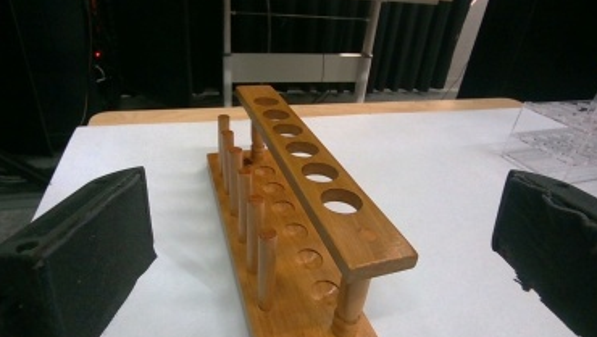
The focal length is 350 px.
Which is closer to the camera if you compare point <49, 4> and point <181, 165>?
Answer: Point <181, 165> sits closer.
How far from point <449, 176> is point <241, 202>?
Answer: I'd say 10.4 inches.
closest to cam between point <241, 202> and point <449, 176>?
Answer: I'd say point <241, 202>.
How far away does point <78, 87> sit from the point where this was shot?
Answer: The depth is 49.7 inches.
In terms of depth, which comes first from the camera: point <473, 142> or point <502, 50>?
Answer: Point <473, 142> sits closer.
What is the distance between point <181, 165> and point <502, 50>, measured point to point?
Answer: Just about 59.1 inches.
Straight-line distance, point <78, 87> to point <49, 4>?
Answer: Estimated: 11.4 inches.
